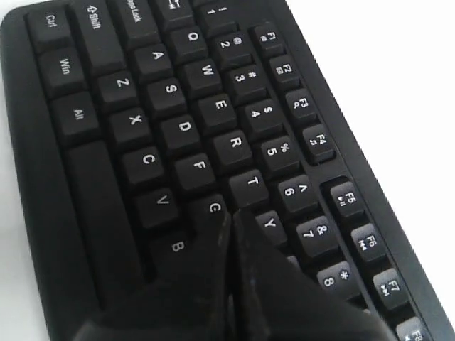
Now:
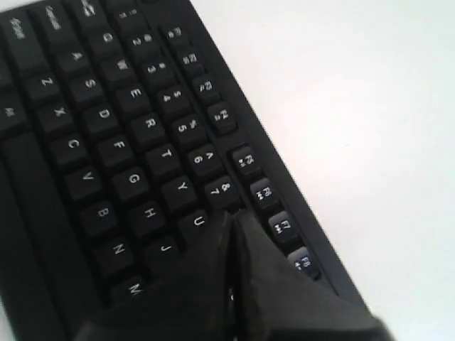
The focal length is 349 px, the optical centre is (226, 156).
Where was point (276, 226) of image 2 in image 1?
[382, 286]
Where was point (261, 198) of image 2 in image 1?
[364, 248]
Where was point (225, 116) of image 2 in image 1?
[322, 142]
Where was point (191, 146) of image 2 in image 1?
[281, 174]
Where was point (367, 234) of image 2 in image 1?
out of view
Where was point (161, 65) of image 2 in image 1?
[251, 74]
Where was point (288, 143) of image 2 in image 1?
[383, 177]
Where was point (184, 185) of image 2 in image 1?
[272, 222]
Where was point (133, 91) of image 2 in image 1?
[218, 103]
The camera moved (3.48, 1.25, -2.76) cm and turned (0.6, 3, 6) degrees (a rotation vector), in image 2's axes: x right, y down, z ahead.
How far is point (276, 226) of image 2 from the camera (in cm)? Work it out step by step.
Same point in image 1: (382, 286)
Lens distortion: small
With the camera's turn undone = (382, 286) rotated by (-0.6, -3, -6) degrees = (374, 271)
Shift in x = 374 − 276 = 98 px
Pixels from centre = 374 − 226 = 148 px
Depth = (focal length × move right − pixels from centre × move ahead) ÷ shift = (349 × 3.48 − 148 × (-2.76)) ÷ 98 = (1214.52 − (-408.48)) ÷ 98 = 1623 ÷ 98 = 16.6 cm
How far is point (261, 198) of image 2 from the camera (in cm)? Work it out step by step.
Same point in image 1: (364, 248)
Lens distortion: small
With the camera's turn undone = (364, 248) rotated by (-0.6, -3, -6) degrees = (352, 236)
Shift in x = 352 − 261 = 91 px
Pixels from centre = 352 − 226 = 126 px
Depth = (focal length × move right − pixels from centre × move ahead) ÷ shift = (349 × 3.48 − 126 × (-2.76)) ÷ 91 = (1214.52 − (-347.76)) ÷ 91 = 1562.28 ÷ 91 = 17.2 cm
